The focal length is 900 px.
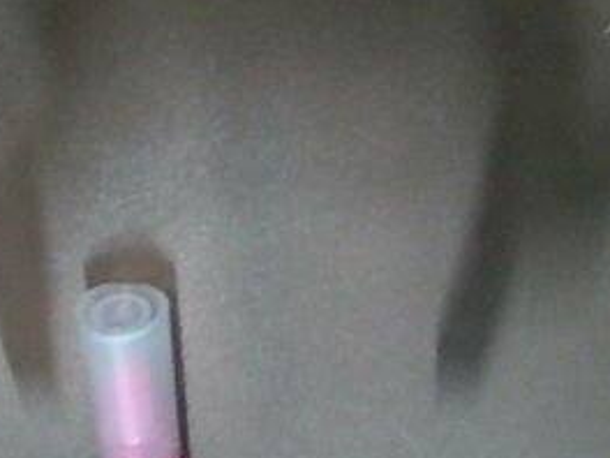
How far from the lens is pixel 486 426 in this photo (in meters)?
0.175

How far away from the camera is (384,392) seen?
6.64 inches

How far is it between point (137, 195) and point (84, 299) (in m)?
0.021

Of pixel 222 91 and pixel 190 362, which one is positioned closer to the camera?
pixel 222 91

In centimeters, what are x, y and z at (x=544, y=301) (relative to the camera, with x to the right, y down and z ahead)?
(4.1, 1.3, 15.7)

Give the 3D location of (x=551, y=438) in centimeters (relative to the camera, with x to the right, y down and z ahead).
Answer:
(4.8, 4.1, 17.7)

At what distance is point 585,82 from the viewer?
0.133 meters

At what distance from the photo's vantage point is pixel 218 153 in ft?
0.452

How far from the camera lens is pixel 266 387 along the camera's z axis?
167 mm

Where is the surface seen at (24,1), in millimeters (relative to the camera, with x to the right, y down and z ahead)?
(-39, -32, 122)

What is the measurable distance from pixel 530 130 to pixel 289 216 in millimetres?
40

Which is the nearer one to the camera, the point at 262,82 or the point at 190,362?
the point at 262,82

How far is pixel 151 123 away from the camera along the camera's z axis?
0.134m

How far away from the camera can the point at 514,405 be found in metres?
0.172

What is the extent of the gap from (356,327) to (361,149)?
36mm

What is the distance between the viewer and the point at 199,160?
5.45 inches

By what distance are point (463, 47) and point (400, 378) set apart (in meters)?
0.065

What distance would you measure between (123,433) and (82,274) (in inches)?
1.11

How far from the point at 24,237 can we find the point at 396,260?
0.203 feet

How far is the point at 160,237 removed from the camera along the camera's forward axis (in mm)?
147
